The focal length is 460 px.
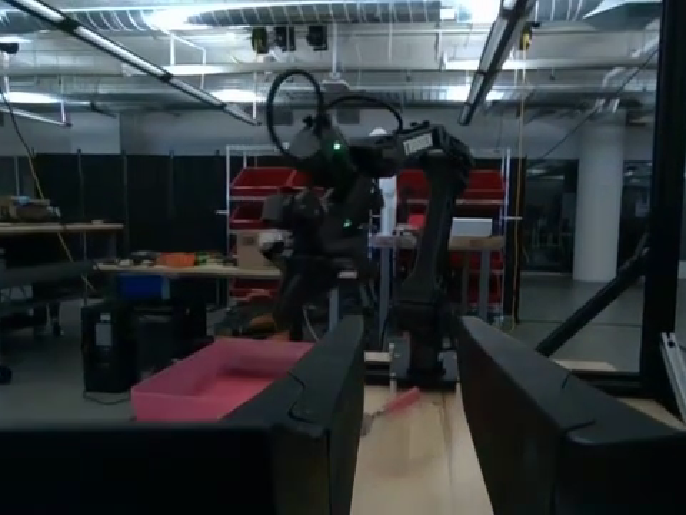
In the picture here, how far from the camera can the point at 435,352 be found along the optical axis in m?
0.753

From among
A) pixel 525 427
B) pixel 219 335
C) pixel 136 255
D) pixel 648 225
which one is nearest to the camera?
pixel 525 427

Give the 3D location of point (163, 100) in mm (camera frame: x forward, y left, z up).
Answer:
(5342, 1994, 1751)

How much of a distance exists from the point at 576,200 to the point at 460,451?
520.2 cm

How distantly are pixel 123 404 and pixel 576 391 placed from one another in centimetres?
306.0

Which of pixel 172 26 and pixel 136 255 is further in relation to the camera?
pixel 172 26

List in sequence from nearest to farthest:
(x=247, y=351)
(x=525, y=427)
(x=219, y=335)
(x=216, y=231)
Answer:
(x=525, y=427) < (x=247, y=351) < (x=219, y=335) < (x=216, y=231)

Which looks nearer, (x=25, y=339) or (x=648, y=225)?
(x=648, y=225)

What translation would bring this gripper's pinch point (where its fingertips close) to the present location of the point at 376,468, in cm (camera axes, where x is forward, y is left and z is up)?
(40.6, -1.9, -21.7)

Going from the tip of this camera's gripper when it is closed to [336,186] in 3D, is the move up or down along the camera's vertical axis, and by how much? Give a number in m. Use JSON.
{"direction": "up", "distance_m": 0.103}

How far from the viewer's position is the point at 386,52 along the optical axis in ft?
14.598

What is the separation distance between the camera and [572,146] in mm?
4983

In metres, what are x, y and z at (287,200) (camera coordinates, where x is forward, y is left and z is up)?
(0.518, 0.060, 0.062)

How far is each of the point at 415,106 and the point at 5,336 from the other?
4.393 m

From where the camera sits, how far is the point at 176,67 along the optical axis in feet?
15.505

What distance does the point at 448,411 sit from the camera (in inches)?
25.73

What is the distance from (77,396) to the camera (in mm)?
2821

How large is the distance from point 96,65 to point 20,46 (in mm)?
645

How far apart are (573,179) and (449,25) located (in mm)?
2268

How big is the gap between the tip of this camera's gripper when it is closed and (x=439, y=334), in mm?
667

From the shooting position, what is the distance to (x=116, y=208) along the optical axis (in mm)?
4778

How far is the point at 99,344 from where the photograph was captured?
9.562 ft

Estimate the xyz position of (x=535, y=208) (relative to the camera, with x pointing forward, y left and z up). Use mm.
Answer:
(5079, -2178, 560)

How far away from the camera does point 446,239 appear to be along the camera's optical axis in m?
0.782

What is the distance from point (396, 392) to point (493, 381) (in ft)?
2.221

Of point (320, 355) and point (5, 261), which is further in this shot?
point (5, 261)

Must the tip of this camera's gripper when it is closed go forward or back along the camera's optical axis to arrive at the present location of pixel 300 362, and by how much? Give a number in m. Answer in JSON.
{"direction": "back", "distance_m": 0.030}
